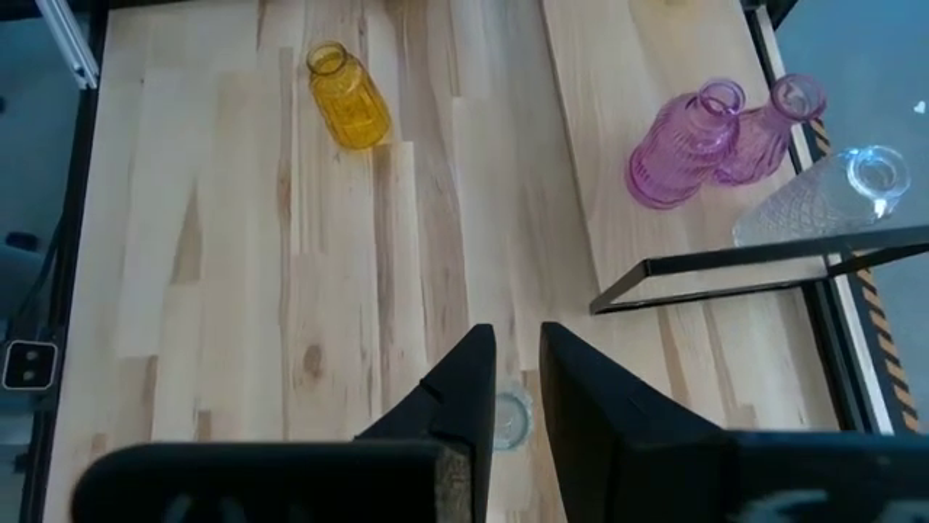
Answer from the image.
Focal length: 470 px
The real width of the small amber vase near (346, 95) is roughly 5.5 cm.
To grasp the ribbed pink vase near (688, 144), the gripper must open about 5.9 cm.
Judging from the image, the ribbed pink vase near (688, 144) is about 12.3 cm long.
